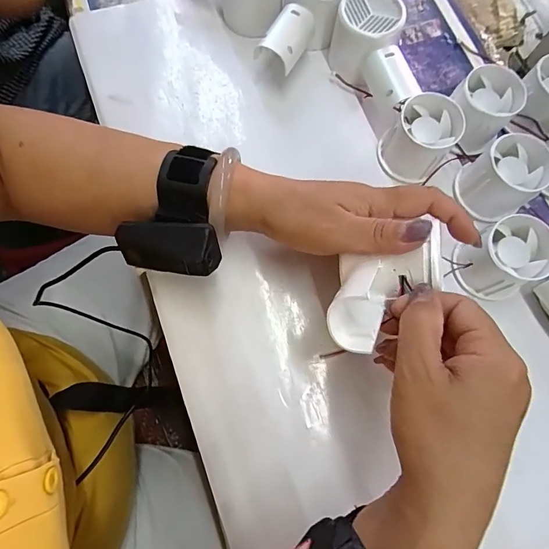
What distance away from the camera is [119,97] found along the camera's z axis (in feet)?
1.16

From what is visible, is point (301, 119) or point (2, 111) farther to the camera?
point (301, 119)

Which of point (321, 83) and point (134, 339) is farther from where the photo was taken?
point (134, 339)

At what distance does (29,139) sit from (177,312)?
159 mm

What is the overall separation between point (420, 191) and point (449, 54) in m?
0.23

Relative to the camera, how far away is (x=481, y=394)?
0.18m

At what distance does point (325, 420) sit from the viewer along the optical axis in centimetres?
29.2

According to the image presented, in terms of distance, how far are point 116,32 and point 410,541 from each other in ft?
1.52

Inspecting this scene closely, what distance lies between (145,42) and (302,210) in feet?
0.87

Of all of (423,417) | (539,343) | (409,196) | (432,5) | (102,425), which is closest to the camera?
(423,417)

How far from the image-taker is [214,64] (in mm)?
369

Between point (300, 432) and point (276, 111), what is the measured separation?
0.28 meters

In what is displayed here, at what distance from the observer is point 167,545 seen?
418 mm

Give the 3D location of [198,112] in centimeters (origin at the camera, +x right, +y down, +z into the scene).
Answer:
(-7.0, -14.9, 35.6)

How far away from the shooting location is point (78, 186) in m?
0.27

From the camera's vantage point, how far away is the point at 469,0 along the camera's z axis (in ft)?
1.32

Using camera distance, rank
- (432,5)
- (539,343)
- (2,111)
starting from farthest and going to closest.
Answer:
(432,5) → (539,343) → (2,111)

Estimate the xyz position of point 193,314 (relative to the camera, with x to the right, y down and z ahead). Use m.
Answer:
(-0.063, 0.031, 0.303)

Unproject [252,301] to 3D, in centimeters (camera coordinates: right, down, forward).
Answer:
(-1.8, 2.1, 30.8)

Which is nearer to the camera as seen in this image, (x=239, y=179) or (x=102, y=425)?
(x=239, y=179)

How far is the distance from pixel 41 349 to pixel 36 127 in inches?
8.05

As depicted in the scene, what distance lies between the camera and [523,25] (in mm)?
396

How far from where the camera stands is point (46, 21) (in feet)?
1.85
